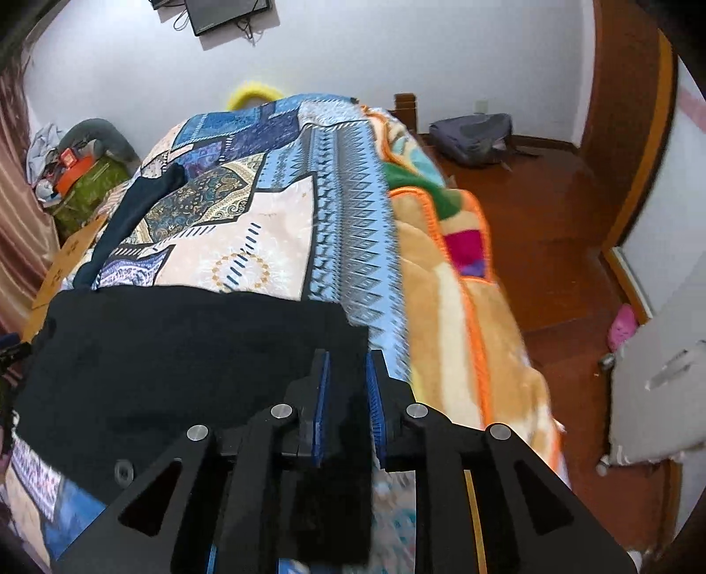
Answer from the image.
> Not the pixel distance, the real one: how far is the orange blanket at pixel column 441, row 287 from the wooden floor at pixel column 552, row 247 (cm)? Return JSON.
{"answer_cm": 99.5}
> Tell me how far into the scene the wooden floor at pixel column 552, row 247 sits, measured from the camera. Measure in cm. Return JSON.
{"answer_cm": 84.1}
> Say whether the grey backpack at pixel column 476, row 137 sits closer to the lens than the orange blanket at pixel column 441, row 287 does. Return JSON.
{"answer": false}
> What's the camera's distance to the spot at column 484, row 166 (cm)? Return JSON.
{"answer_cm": 115.7}
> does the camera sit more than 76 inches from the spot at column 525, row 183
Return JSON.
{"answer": false}
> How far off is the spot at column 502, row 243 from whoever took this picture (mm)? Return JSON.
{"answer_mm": 892}
